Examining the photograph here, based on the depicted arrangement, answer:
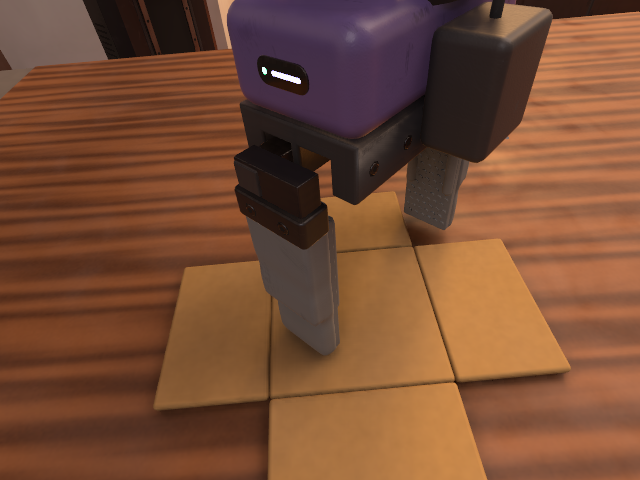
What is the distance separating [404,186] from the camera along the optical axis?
27.2 cm

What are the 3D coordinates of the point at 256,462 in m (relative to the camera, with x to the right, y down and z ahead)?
(-0.025, 0.088, 0.157)

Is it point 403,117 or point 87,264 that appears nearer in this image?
point 403,117

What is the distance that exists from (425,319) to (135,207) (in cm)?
20.5

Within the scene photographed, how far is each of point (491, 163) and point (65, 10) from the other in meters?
1.62

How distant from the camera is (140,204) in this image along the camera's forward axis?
0.905 feet

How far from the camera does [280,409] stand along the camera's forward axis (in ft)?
0.54

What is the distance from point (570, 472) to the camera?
0.15 meters

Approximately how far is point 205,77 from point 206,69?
21 millimetres

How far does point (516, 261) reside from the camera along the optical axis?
0.22 metres

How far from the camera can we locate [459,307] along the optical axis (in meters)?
0.19

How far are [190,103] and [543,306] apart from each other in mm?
338

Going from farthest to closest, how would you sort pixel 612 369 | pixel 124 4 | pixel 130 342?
pixel 124 4, pixel 130 342, pixel 612 369

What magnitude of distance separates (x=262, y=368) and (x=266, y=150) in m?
0.10

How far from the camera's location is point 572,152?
0.940ft

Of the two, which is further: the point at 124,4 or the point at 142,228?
the point at 124,4

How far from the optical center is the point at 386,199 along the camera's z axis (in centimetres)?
25.4

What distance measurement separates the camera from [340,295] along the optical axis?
20.4 centimetres

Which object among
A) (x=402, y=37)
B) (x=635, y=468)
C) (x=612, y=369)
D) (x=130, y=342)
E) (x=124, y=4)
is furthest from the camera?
(x=124, y=4)

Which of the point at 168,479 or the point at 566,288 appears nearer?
the point at 168,479

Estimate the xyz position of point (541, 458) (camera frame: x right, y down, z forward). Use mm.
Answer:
(84, 83, 152)

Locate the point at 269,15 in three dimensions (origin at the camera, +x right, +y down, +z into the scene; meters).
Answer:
(-0.013, -0.056, 0.100)

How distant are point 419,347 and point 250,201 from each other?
0.10 meters
